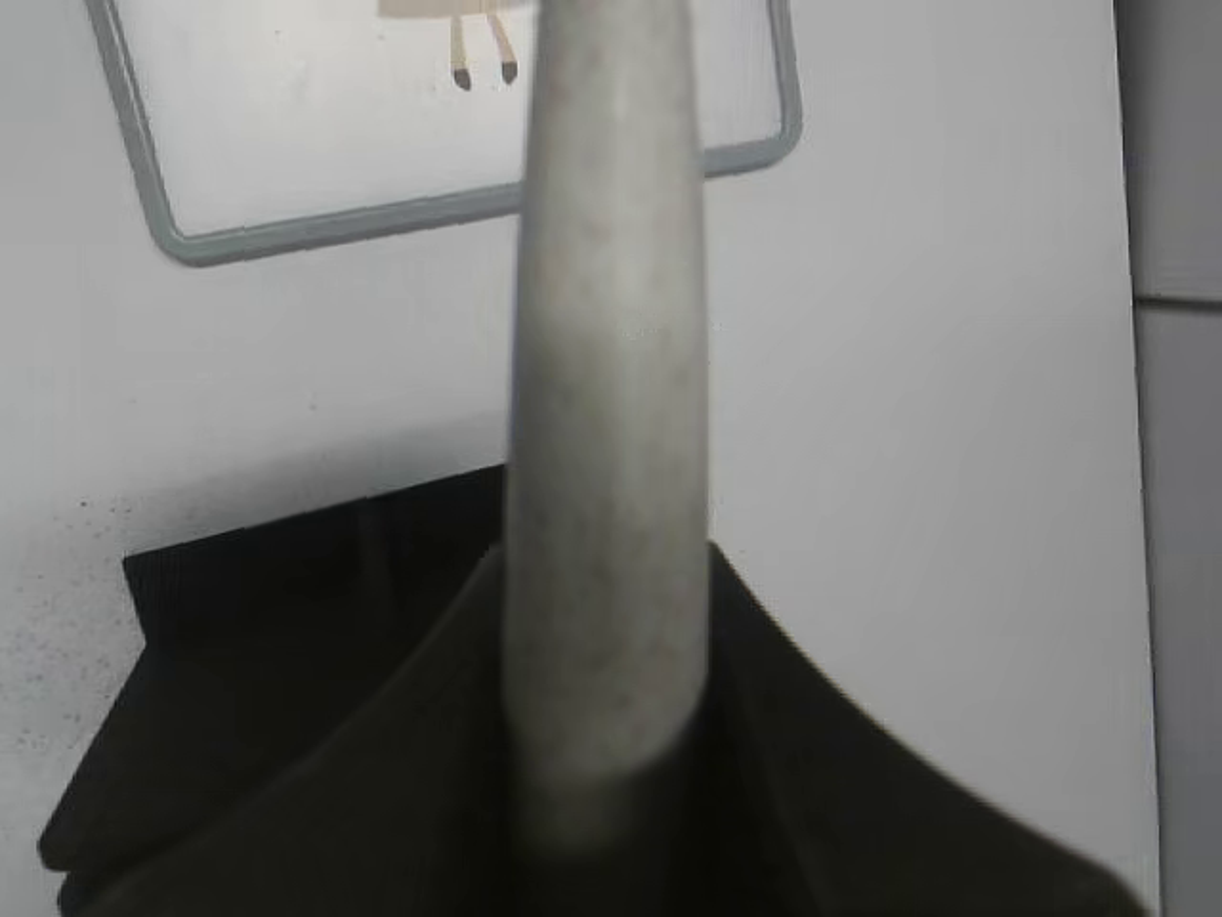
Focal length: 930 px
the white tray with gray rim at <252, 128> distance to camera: 30 centimetres
